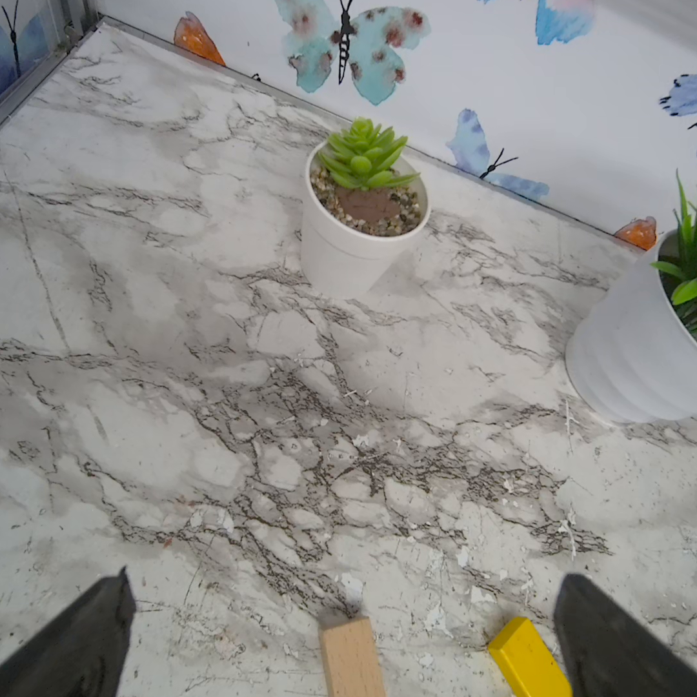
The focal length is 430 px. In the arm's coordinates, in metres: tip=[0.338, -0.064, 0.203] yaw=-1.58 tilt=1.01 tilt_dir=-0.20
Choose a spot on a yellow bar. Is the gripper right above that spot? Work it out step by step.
Yellow bar: pixel (519, 652)
Where the gripper would land: (242, 602)
Error right in the image ≈ 0.171 m
Error up in the image ≈ -0.025 m
Image right, in the arm's axes = (cos(yaw), sin(yaw)) = (cos(-1.58), sin(-1.58)) = (-0.009, -1.000)
Image up, in the arm's axes = (-sin(yaw), cos(yaw)) = (1.000, -0.009)
Move = error right × image right + error up × image up = 0.171 × (-0.009, -1.000) + (-0.025) × (1.000, -0.009) = (-0.027, -0.171) m
New position = tip + move = (0.338, -0.064) + (-0.027, -0.171) = (0.311, -0.235) m
Distance to move = √((-0.027)² + (-0.171)²) = 0.173 m
Lined up (within 0.02 m)? 0.173 ≥ 0.02, so no
